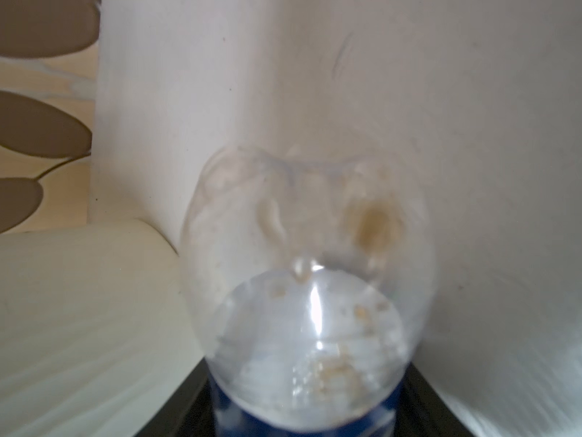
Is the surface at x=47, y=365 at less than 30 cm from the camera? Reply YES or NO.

YES.

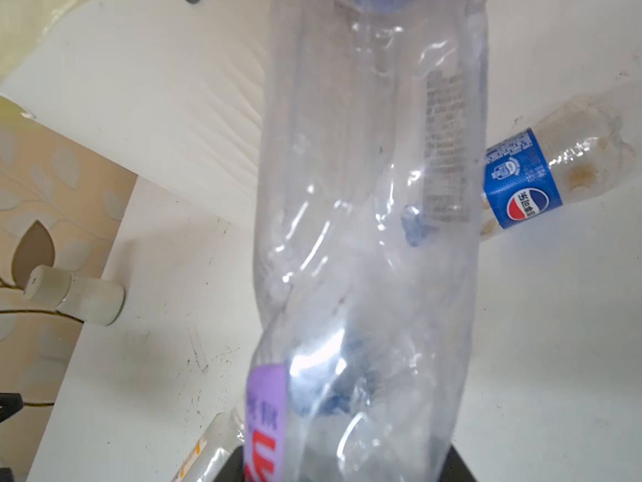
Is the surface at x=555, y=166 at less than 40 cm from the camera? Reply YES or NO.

YES.

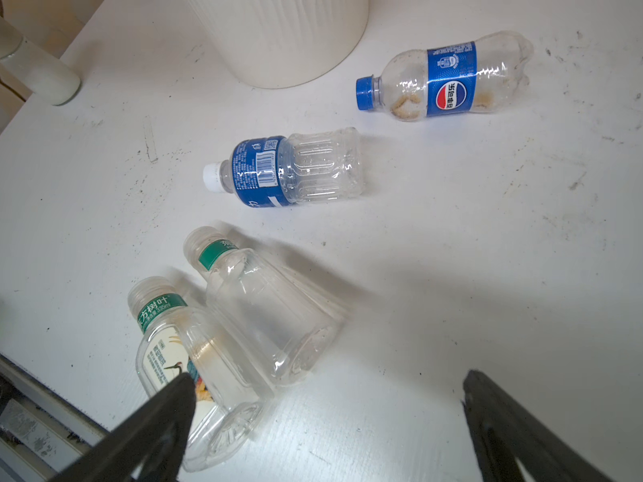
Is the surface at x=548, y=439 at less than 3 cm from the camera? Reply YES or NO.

NO.

